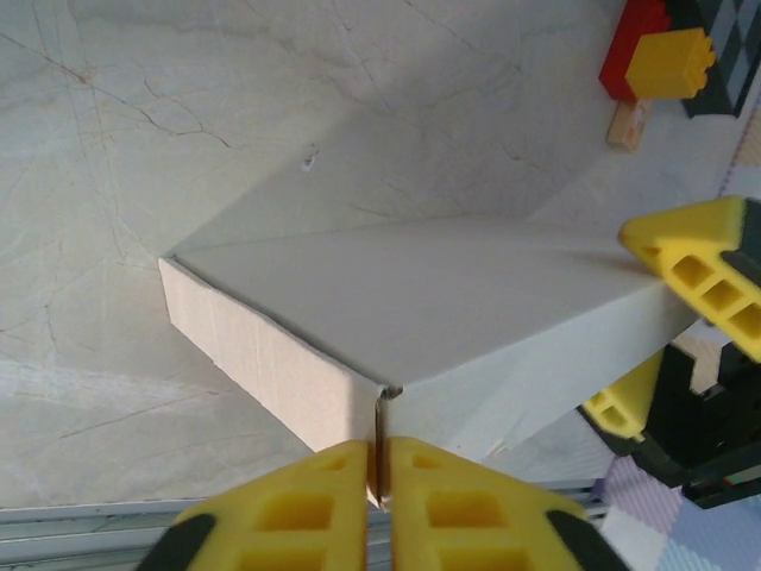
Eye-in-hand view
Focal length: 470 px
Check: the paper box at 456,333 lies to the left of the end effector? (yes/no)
No
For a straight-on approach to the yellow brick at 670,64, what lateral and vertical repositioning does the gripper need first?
Right 0.200 m, up 0.070 m
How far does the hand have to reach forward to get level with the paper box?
0.029 m
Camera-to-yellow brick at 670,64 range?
0.312 m
